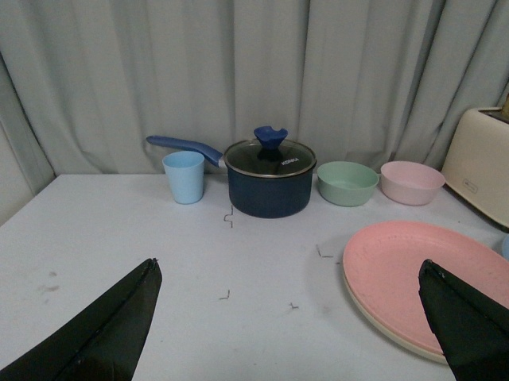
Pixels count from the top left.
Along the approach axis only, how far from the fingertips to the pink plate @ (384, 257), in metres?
0.277 metres.

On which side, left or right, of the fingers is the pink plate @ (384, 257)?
Right.

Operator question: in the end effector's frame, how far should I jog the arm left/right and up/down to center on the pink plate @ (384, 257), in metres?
Right 0.182 metres, down 0.241 metres.

